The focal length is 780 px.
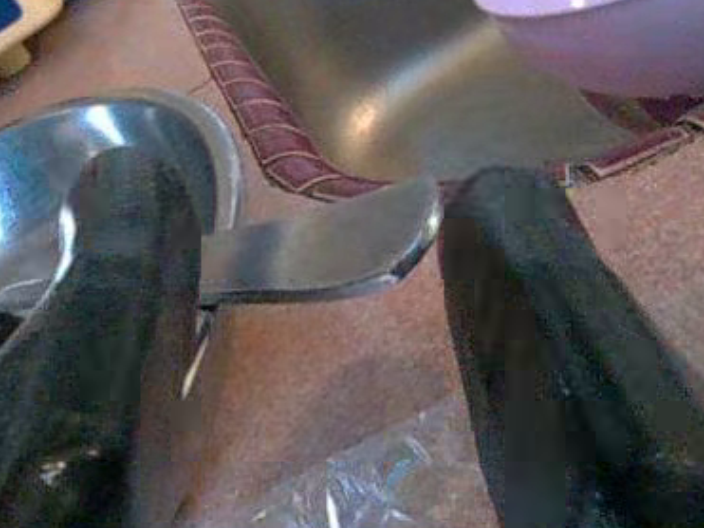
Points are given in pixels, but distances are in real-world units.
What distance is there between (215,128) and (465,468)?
0.102 m

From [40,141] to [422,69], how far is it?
28.5 centimetres

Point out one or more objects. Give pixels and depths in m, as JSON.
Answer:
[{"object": "flat steel handle", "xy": [319, 249], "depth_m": 0.110}]

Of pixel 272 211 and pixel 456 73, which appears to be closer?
pixel 272 211

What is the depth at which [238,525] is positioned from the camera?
0.127 meters

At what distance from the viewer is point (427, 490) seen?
0.388 feet

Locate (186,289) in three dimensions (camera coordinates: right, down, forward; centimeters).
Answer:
(-1.9, 0.3, 8.6)

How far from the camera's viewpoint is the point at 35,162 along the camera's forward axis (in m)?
0.215

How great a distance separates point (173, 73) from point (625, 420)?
249mm

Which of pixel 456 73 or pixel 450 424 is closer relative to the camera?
pixel 450 424

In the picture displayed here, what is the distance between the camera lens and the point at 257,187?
0.646ft

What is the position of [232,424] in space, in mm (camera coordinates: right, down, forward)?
(-23, 30, 144)

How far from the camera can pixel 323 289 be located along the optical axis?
4.13 inches

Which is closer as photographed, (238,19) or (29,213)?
(29,213)

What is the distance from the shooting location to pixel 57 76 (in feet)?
1.089

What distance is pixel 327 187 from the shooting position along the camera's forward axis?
187 mm

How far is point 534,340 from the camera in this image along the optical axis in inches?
2.95

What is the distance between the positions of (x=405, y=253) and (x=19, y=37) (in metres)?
0.289
